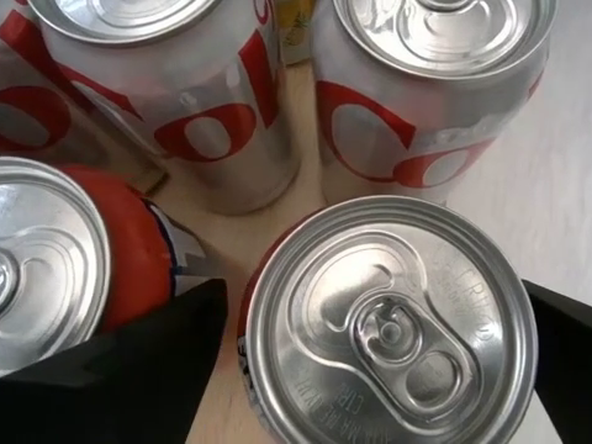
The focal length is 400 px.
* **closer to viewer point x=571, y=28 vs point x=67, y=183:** point x=67, y=183
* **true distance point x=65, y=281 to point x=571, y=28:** 0.35 m
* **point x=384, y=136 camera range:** 0.11 m
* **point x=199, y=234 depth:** 0.21 m
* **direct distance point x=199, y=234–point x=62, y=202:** 0.12 m
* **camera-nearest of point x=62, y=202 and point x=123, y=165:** point x=62, y=202
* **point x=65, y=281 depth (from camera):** 0.08 m
